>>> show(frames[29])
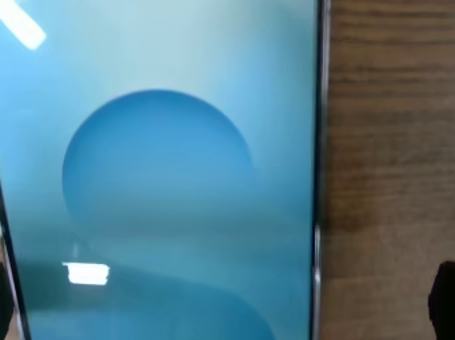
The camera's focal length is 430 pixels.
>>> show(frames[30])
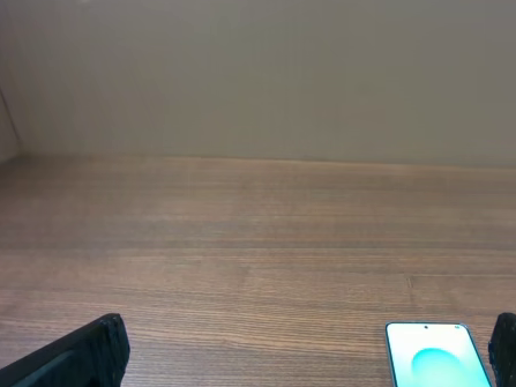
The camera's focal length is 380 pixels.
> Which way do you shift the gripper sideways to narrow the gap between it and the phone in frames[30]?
right
